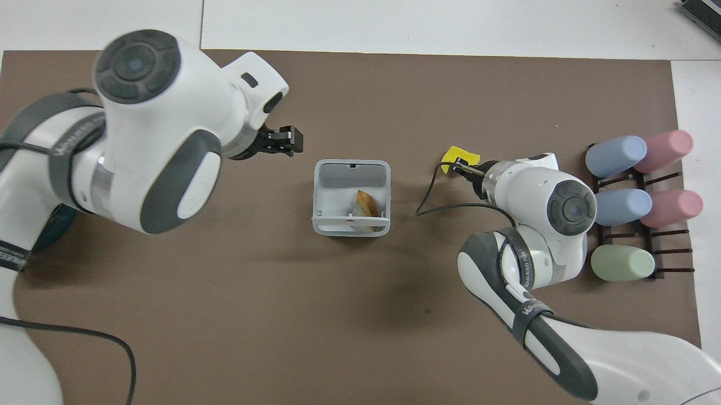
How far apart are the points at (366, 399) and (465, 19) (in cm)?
91.6
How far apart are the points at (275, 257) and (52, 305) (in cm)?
49.1
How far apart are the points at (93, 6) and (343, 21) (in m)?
0.619
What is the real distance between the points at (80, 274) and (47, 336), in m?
0.141
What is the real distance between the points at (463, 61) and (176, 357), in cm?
93.4
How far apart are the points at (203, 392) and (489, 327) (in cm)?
63.2
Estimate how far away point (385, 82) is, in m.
0.925
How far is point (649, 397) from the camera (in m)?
0.374
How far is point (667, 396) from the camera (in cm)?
36.3
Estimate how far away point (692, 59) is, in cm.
93.5
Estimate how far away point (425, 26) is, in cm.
94.3
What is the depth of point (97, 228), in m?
0.858
